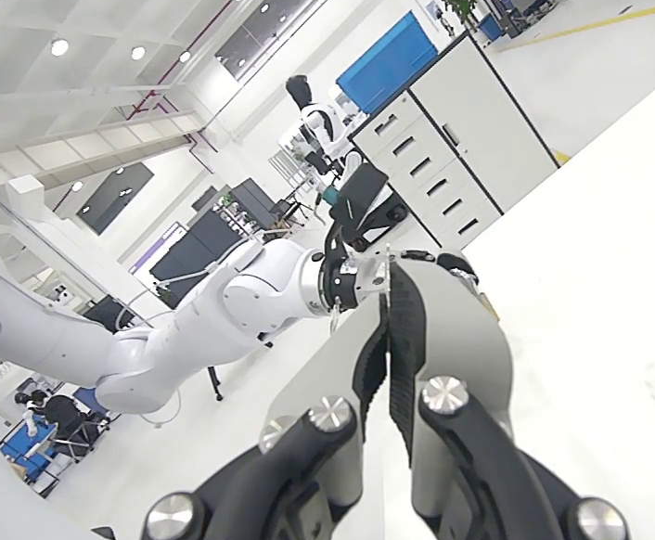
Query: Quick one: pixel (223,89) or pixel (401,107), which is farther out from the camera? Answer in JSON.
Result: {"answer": "pixel (223,89)"}
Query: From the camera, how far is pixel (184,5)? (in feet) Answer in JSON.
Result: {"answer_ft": 18.6}
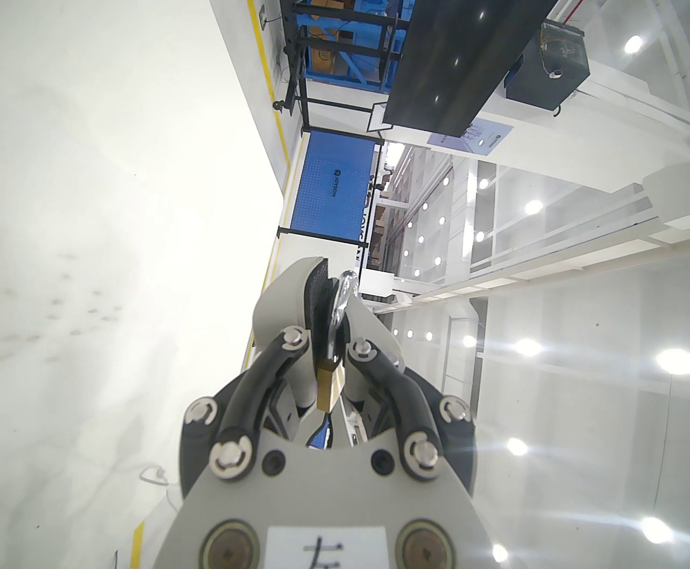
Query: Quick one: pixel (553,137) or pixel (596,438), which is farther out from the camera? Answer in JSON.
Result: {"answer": "pixel (596,438)"}
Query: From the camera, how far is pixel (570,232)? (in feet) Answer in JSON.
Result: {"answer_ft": 13.7}
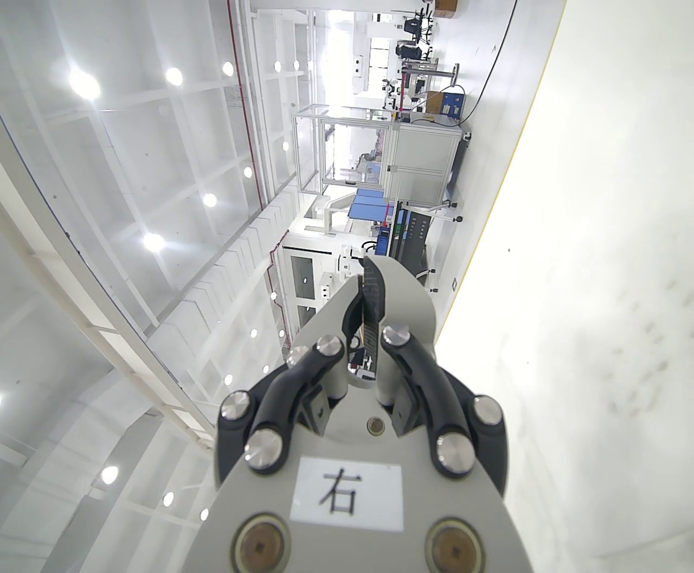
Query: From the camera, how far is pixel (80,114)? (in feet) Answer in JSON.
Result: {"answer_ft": 7.4}
